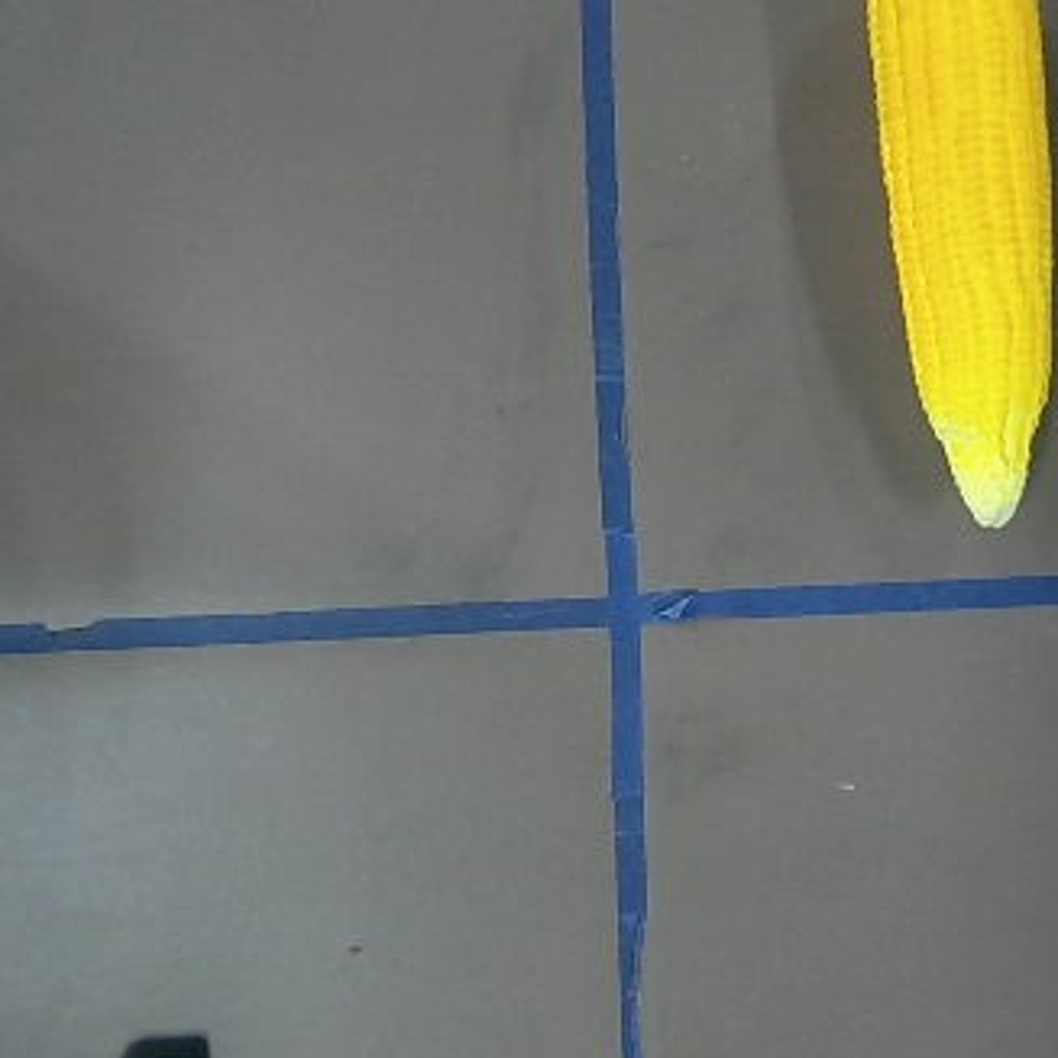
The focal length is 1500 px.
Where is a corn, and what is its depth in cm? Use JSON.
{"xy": [969, 228], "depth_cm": 44.7}
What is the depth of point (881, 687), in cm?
49.7
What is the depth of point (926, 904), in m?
0.500
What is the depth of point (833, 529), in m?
0.494
